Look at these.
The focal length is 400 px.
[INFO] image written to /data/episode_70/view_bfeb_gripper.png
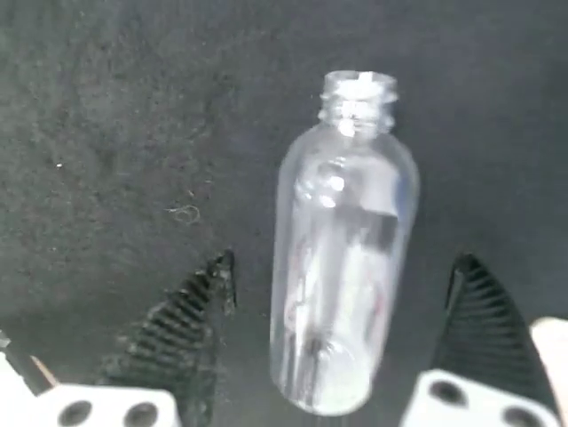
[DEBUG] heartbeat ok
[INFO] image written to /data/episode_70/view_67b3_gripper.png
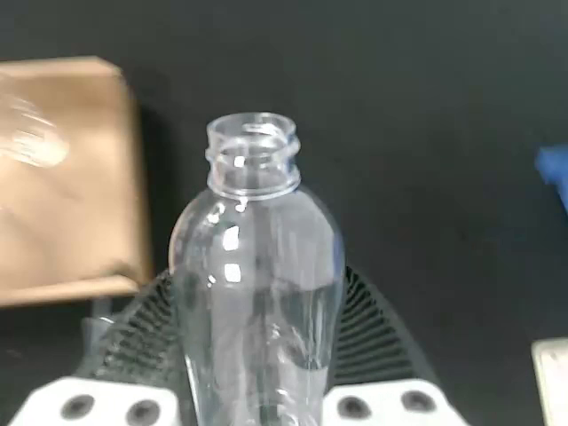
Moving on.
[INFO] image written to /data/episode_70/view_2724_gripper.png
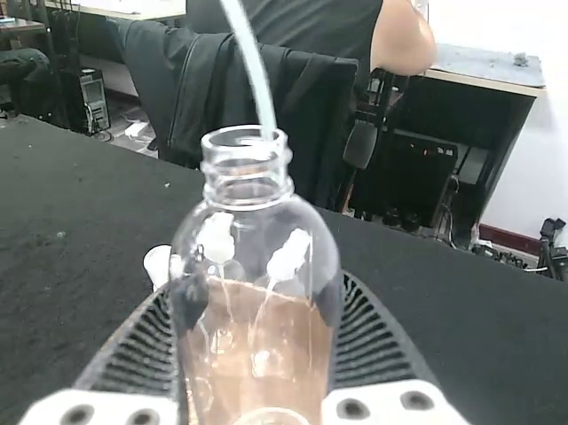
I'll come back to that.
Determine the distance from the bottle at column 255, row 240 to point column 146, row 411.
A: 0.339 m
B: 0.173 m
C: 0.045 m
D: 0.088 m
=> C
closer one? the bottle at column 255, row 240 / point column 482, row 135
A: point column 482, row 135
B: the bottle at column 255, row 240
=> B
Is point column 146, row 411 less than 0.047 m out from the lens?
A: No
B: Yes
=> A
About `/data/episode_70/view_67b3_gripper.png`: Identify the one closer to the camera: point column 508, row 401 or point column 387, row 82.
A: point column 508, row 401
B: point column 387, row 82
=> A
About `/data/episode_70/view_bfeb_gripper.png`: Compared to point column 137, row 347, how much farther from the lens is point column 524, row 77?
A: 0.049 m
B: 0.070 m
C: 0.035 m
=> C
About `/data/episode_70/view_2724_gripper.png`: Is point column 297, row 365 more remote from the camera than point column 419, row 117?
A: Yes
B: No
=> B
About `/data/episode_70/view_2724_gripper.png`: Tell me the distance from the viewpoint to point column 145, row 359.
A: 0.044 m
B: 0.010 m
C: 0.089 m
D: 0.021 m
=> C
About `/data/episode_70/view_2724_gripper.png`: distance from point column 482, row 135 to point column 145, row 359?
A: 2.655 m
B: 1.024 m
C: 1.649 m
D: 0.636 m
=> C
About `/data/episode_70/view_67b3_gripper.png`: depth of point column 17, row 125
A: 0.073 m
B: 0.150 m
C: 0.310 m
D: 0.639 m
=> C
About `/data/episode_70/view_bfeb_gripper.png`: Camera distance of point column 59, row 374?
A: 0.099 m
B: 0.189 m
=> B
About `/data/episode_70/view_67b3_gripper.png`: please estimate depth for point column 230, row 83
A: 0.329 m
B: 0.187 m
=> A
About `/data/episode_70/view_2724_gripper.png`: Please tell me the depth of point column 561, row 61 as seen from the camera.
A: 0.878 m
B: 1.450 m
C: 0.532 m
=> B
